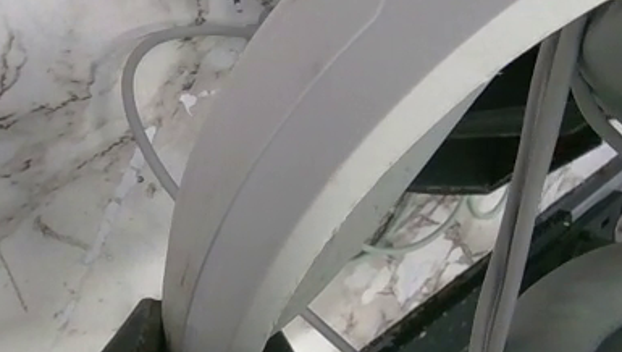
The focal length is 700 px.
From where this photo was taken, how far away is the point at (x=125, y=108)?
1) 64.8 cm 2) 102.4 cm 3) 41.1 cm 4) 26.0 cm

4)

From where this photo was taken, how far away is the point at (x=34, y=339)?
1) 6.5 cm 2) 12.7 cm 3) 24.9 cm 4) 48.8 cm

3)

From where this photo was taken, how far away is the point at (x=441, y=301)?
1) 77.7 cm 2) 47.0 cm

2)

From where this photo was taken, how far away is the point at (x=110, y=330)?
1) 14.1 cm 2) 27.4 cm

2)

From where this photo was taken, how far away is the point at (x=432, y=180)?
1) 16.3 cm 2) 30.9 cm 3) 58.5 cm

2)

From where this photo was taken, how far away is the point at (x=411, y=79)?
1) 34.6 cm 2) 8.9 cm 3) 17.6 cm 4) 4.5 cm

2)

